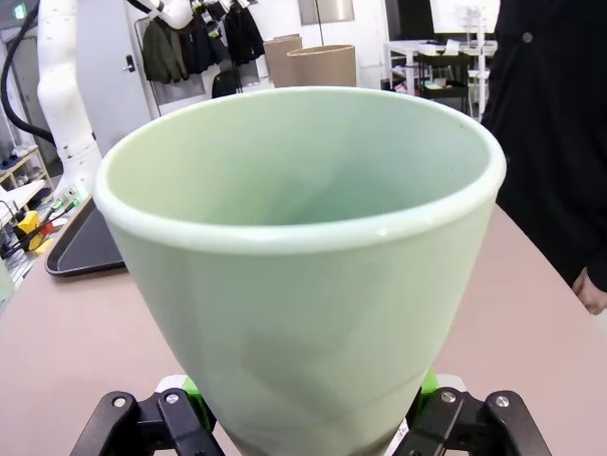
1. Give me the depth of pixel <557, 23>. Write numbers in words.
fourteen inches
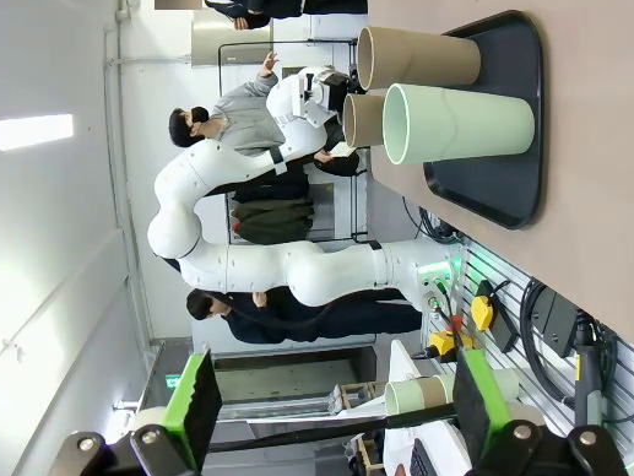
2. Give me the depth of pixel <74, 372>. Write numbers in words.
one hundred twenty-three inches
